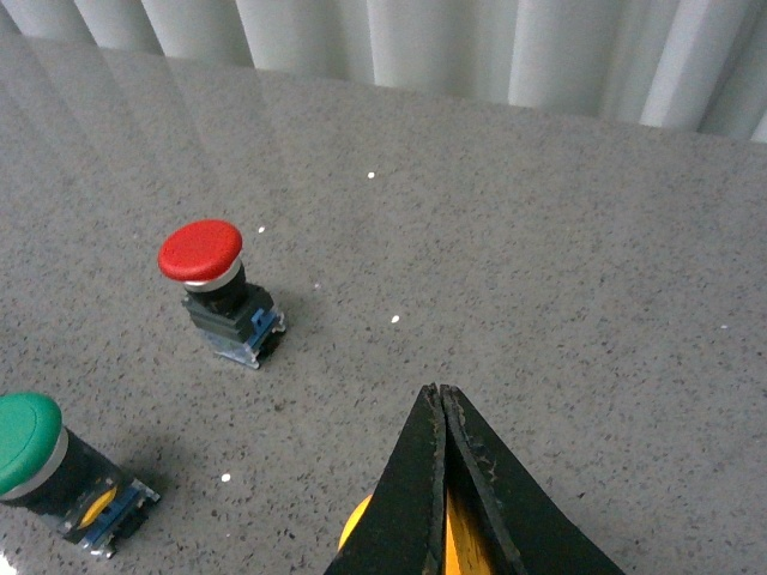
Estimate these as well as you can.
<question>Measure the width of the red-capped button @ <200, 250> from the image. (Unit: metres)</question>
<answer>0.039 m.</answer>
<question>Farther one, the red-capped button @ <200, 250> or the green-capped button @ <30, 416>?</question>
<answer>The red-capped button.</answer>
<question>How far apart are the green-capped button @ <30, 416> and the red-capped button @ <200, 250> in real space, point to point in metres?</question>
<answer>0.093 m.</answer>
